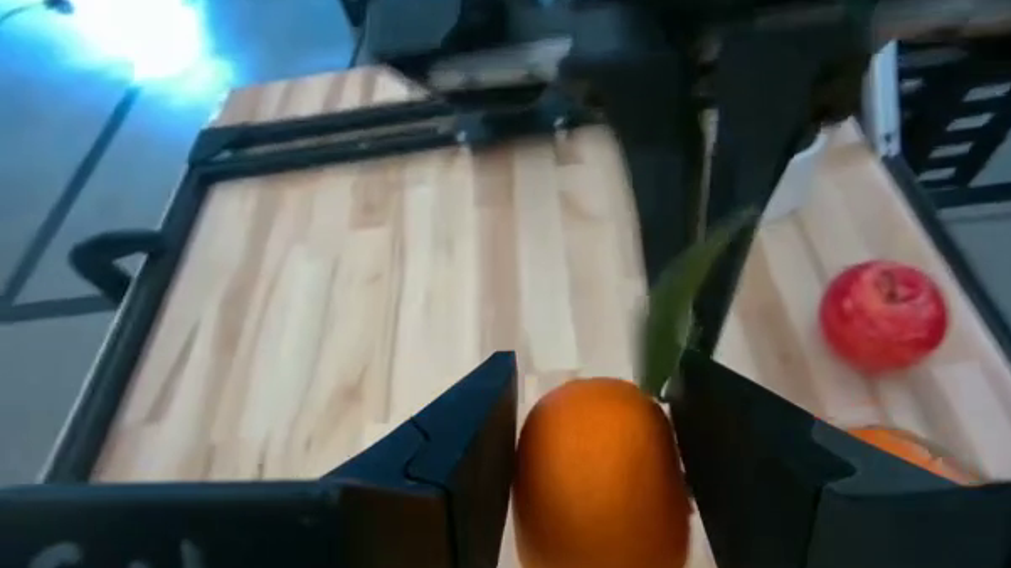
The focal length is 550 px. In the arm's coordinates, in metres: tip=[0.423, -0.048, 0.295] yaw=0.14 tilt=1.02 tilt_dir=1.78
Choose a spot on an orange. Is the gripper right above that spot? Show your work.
Orange: at (599, 462)
Going straight down, the gripper lands at: (593, 376)
Offset right in the image ≈ 0.000 m
Offset up in the image ≈ -0.021 m
Image right, in the arm's axes = (cos(yaw), sin(yaw)) = (cos(0.14), sin(0.14)) = (0.990, 0.140)
Image up, in the arm's axes = (-sin(yaw), cos(yaw)) = (-0.140, 0.990)
Move = offset right * image right + offset up * image up = 0.000 * (0.990, 0.140) + (-0.021) * (-0.140, 0.990) = (0.003, -0.021) m
New position = tip + move = (0.423, -0.048) + (0.003, -0.021) = (0.426, -0.069) m
Distance to move = sqrt(0.003^2 + (-0.021)^2) = 0.021 m
Lined up (within 0.02 m)? 0.021 >= 0.02, so no
